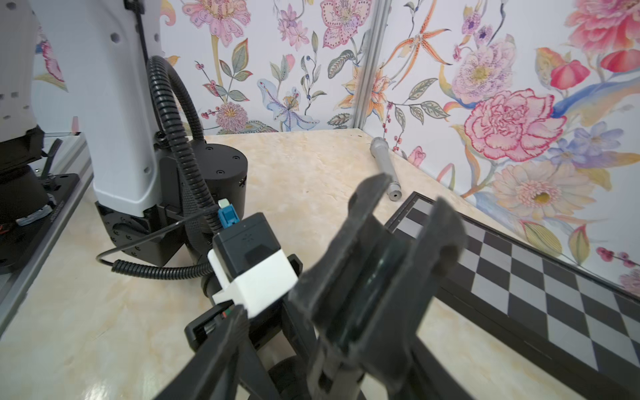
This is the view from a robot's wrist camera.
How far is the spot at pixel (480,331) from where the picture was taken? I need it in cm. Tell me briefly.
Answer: The camera is 27.1cm from the spot at pixel (480,331).
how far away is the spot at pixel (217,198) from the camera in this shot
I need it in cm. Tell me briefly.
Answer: It's about 19.6cm away.
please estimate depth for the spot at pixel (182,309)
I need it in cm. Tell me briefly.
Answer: I'd say 24.8cm.
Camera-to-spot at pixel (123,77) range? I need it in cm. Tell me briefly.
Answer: I'd say 15.9cm.
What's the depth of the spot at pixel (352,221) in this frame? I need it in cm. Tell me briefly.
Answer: 7.0cm.
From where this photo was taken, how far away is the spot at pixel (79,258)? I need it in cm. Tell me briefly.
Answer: Looks like 28.4cm.
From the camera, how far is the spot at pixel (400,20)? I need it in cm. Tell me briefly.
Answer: Roughly 61.9cm.
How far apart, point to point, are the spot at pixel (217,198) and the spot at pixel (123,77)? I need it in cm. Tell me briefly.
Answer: Around 10.2cm.
